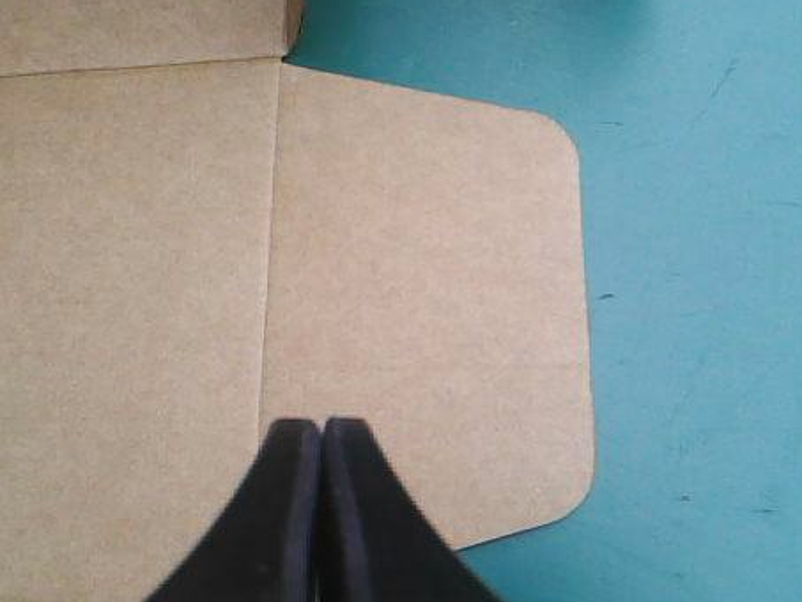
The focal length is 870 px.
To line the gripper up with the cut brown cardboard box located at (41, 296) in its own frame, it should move 9.2 cm left and 4.5 cm down.
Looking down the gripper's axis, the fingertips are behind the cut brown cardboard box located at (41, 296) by 16.7 cm.
